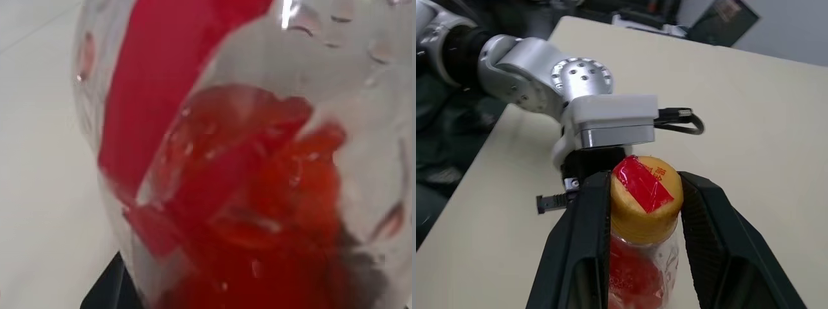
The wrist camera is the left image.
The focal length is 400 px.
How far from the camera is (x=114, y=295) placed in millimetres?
66

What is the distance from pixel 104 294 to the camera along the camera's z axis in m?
0.067

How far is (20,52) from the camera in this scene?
12.00 inches

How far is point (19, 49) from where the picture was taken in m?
0.310

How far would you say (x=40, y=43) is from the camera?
314 mm

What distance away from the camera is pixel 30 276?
0.478 feet

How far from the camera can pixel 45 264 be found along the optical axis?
0.491 feet
